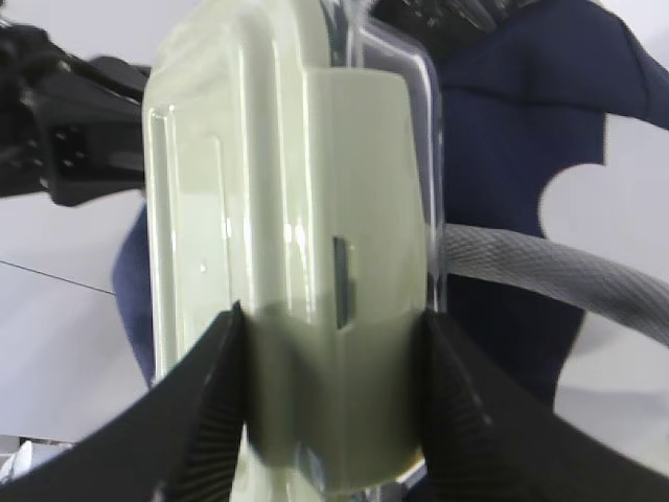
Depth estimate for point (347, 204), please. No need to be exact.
about 10 centimeters

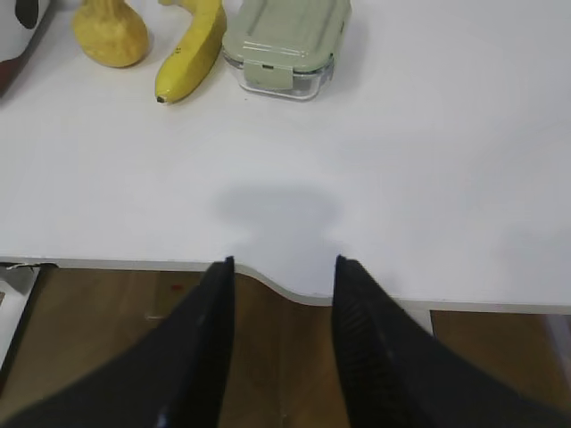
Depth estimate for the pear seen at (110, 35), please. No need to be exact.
about 43 centimeters

